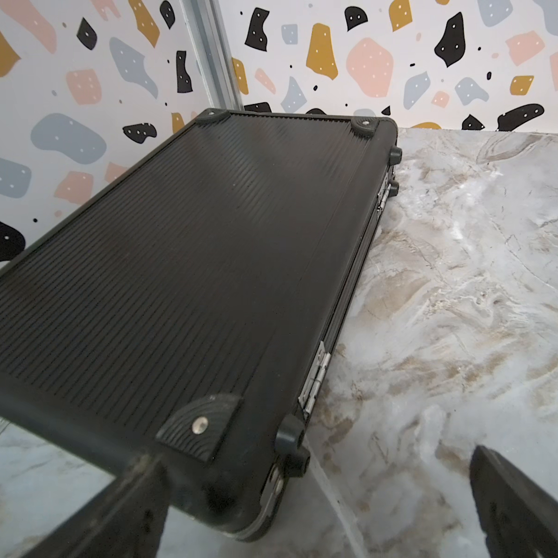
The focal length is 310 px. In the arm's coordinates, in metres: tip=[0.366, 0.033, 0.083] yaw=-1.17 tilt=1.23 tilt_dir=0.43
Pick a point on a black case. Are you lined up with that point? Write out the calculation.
Black case: at (150, 335)
Where the gripper would land, going straight down: (334, 519)
Offset right in the picture ≈ -0.085 m
Offset up in the picture ≈ 0.062 m
Picture right, in the arm's axes = (cos(yaw), sin(yaw)) = (cos(-1.17), sin(-1.17)) = (0.390, -0.921)
Picture up, in the arm's axes = (-sin(yaw), cos(yaw)) = (0.921, 0.390)
Move = offset right × picture right + offset up × picture up = -0.085 × (0.390, -0.921) + 0.062 × (0.921, 0.390) = (0.024, 0.102) m
New position = tip + move = (0.366, 0.033) + (0.024, 0.102) = (0.390, 0.135) m
Distance to move = √(0.024² + 0.102²) = 0.105 m
Lined up (within 0.02 m)? 0.105 ≥ 0.02, so no
